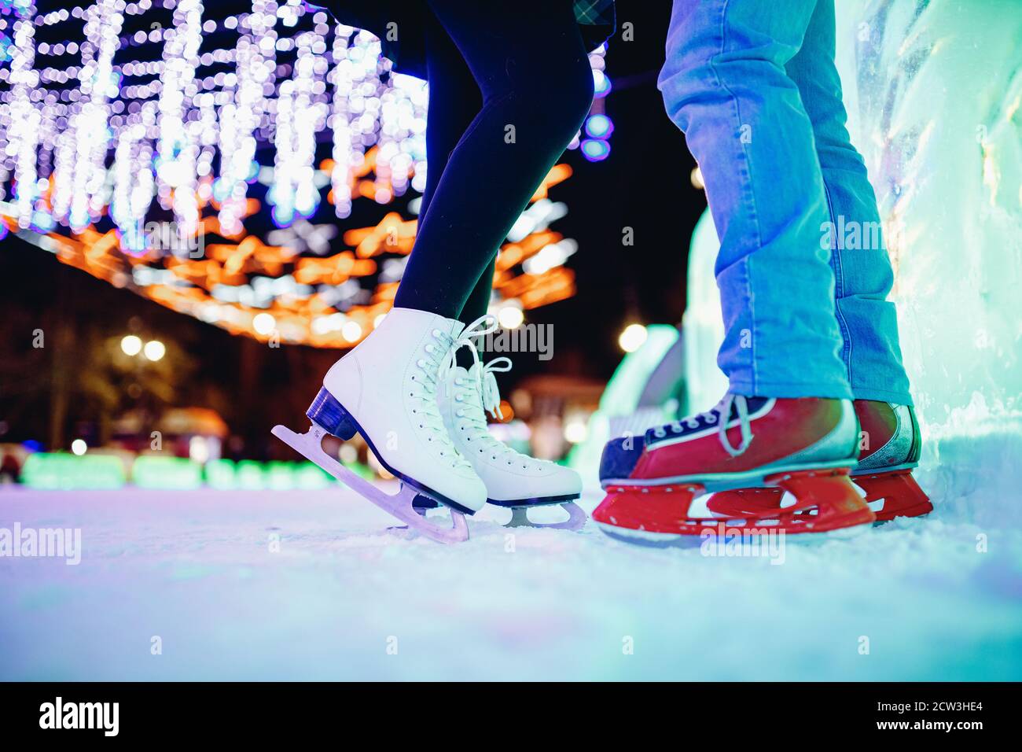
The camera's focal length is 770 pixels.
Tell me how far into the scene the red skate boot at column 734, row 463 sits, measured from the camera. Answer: 31 in
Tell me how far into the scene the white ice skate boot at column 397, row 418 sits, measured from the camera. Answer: 34 in
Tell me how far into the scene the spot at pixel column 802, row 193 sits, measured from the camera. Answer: 33 in
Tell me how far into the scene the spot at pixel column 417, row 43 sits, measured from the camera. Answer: 46 in
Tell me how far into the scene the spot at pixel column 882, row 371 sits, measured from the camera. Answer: 39 in
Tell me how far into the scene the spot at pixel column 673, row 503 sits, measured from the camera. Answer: 32 in
